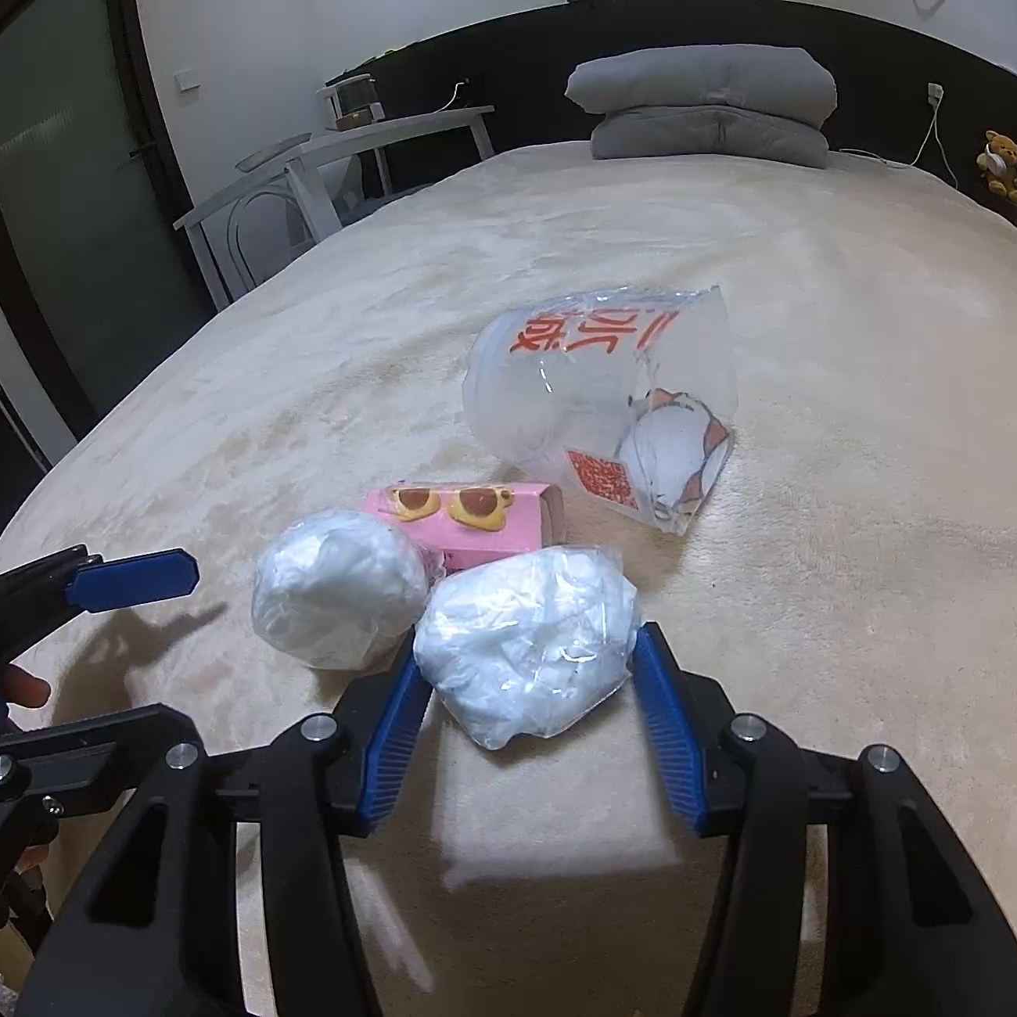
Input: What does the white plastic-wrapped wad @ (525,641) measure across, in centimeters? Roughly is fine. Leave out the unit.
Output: 5
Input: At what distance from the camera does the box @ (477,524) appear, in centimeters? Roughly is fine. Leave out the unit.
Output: 13
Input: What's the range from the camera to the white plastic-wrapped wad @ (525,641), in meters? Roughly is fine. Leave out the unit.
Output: 0.10
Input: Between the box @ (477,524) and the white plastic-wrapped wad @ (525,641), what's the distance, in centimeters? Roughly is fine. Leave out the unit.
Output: 4
